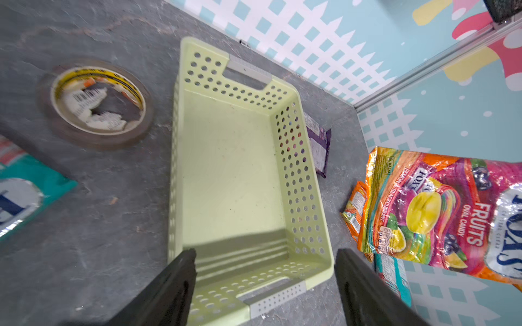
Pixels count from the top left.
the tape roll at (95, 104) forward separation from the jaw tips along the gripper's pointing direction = 14 centimetres
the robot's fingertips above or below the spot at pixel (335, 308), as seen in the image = above
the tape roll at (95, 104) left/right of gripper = left
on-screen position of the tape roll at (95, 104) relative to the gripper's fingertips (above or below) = above
